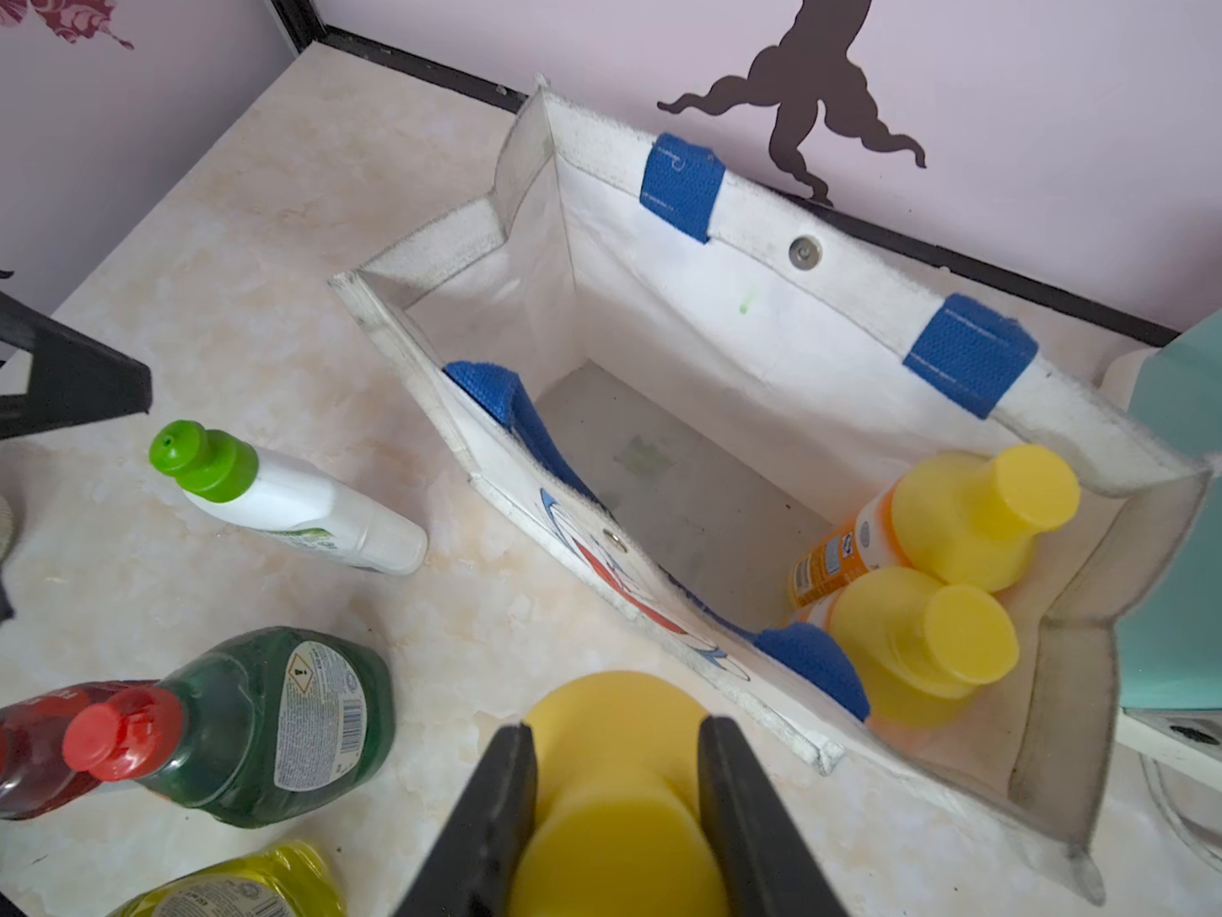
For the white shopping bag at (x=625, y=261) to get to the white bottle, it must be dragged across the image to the left.
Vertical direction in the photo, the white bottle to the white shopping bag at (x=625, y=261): up.
